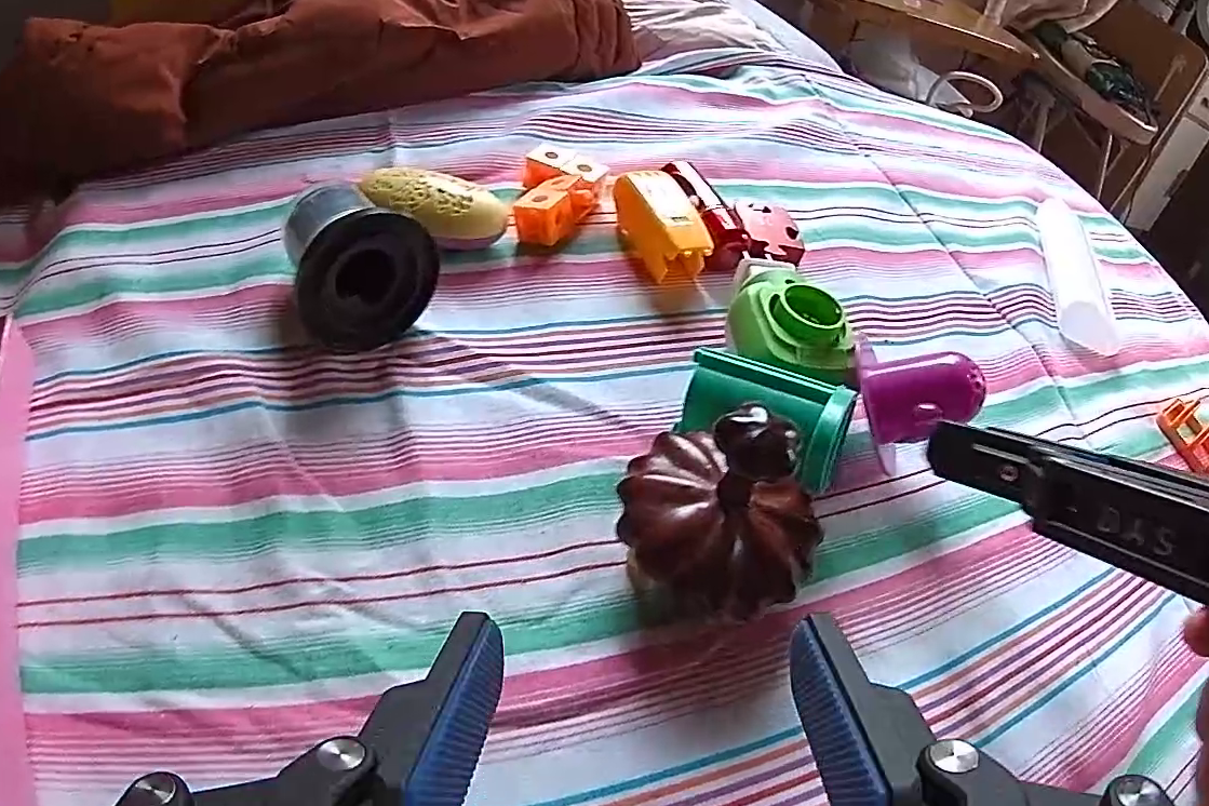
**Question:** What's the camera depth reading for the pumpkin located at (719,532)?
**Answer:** Somewhere near 185 millimetres.

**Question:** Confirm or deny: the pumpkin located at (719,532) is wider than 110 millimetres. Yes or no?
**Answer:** no

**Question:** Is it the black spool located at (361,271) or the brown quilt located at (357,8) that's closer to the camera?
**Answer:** The black spool is closer.

